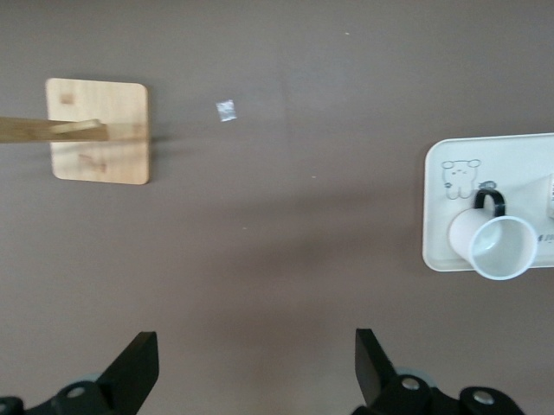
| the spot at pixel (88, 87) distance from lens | 530 mm |
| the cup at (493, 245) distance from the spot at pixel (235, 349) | 492 mm |
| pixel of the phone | No phone in view |
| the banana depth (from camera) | Not visible |
